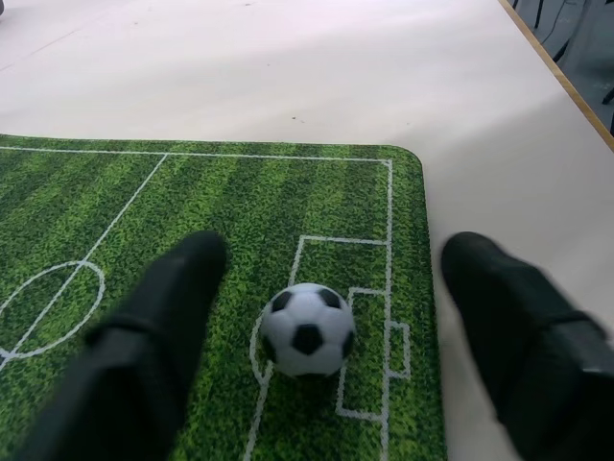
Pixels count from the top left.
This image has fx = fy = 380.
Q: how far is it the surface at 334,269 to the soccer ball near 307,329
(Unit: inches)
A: 1.6
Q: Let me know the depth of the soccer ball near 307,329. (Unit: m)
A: 0.093
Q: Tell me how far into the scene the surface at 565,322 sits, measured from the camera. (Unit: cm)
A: 6.6
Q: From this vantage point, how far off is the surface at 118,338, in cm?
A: 6.9
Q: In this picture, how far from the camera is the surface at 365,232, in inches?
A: 5.6
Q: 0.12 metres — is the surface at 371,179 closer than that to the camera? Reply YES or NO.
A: NO
